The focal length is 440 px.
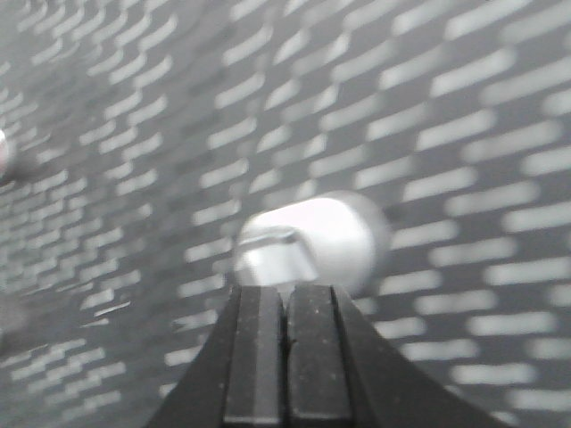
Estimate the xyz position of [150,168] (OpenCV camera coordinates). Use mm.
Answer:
(-65, -15, 216)

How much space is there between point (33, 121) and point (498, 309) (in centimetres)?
25.6

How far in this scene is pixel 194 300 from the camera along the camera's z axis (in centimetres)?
21.0

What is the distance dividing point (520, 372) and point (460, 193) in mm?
61

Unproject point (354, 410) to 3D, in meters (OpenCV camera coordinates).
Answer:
(0.011, 0.032, 0.069)

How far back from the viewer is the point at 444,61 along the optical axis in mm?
150

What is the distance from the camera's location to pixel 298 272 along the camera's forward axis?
159mm

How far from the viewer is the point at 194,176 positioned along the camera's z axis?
0.20 m

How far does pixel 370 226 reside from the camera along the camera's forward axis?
0.17 metres

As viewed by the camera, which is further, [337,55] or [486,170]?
[337,55]

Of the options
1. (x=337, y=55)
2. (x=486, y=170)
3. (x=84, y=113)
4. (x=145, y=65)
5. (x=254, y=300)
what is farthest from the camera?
(x=84, y=113)

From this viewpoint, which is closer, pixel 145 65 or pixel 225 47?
pixel 225 47

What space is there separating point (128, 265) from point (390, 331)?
13.7 centimetres

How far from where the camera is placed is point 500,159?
0.472 ft

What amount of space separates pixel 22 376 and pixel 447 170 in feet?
0.94

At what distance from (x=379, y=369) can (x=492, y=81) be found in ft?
0.36

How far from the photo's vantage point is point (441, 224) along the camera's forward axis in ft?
0.50

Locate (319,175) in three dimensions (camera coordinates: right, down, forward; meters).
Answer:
(0.014, -0.010, 0.175)

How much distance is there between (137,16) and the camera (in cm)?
21.4

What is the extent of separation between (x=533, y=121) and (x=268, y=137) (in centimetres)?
9.5

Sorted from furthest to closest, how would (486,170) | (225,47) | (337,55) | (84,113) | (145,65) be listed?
(84,113), (145,65), (225,47), (337,55), (486,170)

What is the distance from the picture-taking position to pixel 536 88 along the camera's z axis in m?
0.14

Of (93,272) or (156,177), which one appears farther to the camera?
(93,272)
